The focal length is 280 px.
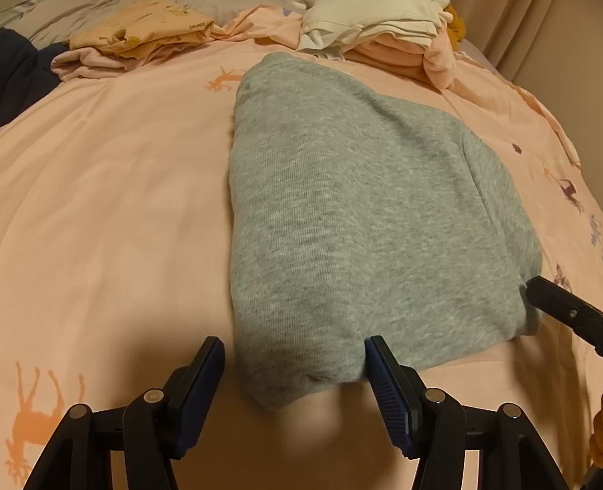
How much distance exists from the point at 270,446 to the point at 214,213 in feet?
0.426

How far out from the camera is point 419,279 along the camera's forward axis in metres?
0.135

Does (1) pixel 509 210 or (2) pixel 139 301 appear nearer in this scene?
(2) pixel 139 301

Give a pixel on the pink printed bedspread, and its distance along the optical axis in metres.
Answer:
(85, 212), 0.144 metres

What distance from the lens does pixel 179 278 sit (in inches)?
5.24

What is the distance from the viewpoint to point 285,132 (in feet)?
0.469

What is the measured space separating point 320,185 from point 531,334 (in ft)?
0.605

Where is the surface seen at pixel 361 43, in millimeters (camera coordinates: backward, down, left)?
(-390, -356, -104)

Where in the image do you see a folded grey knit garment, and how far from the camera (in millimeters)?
[356,230], 122 millimeters

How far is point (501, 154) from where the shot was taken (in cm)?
34.7

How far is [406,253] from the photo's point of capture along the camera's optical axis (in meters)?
0.140

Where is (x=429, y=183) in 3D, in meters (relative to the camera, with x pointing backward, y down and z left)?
(-0.173, -0.043, -0.086)

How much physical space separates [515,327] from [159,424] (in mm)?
195

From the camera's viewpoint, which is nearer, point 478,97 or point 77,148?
point 77,148

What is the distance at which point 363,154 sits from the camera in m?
0.155

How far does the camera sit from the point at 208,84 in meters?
0.272

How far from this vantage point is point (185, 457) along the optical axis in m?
0.085

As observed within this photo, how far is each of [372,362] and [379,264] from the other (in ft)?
0.167

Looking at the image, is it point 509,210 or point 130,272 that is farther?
point 509,210
